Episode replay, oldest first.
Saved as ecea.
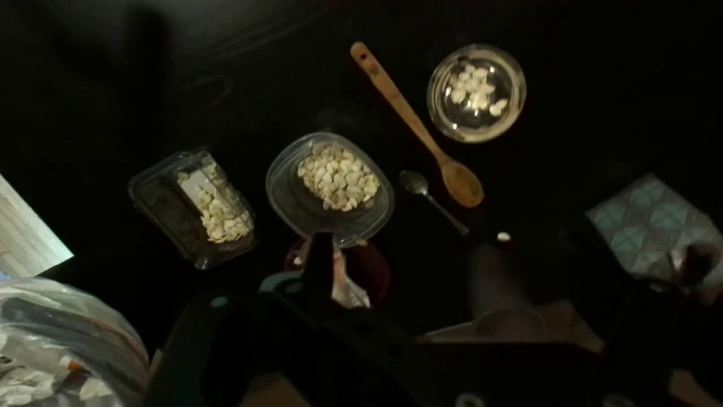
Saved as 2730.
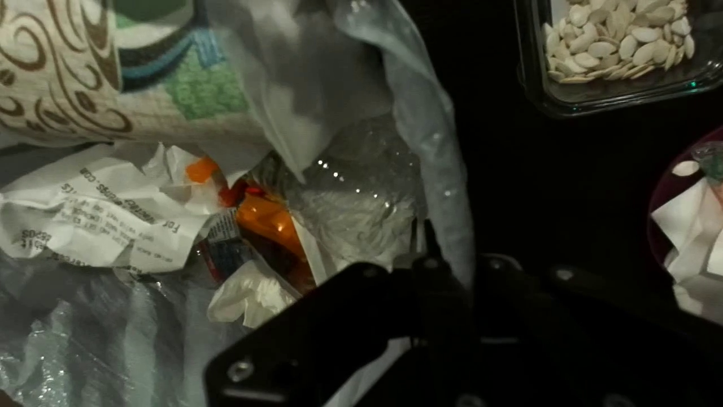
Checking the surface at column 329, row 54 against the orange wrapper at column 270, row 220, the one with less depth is the surface at column 329, row 54.
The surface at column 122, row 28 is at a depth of twelve centimetres.
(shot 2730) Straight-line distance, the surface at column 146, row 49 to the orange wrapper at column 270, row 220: ten centimetres.
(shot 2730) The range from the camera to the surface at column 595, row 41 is thirty-three centimetres.
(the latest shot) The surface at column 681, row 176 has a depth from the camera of thirty-seven centimetres.
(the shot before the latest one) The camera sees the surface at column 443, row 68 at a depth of fifty-five centimetres.
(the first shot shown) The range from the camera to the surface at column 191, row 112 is sixty-three centimetres.
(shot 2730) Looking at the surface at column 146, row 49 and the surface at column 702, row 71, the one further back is the surface at column 702, row 71.
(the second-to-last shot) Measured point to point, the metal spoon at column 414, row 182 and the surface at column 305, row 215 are eighteen centimetres apart.
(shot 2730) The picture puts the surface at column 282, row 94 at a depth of twelve centimetres.
